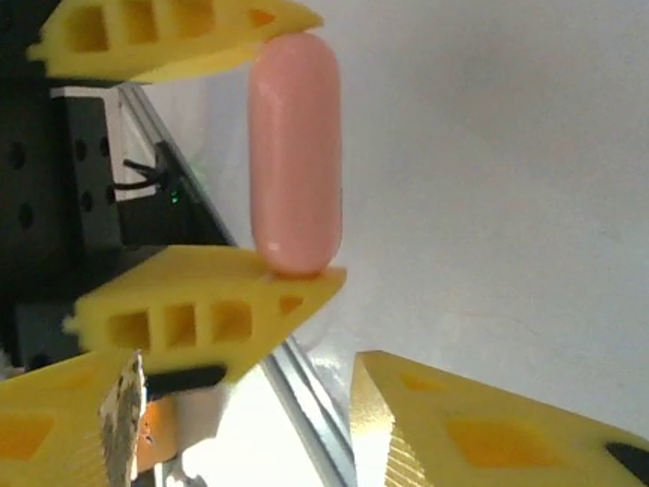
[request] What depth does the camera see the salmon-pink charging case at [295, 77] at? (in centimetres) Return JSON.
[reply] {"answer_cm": 12.7}
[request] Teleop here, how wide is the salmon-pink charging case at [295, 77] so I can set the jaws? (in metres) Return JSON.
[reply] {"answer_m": 0.020}
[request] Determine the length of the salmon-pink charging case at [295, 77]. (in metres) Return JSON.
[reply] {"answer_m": 0.055}
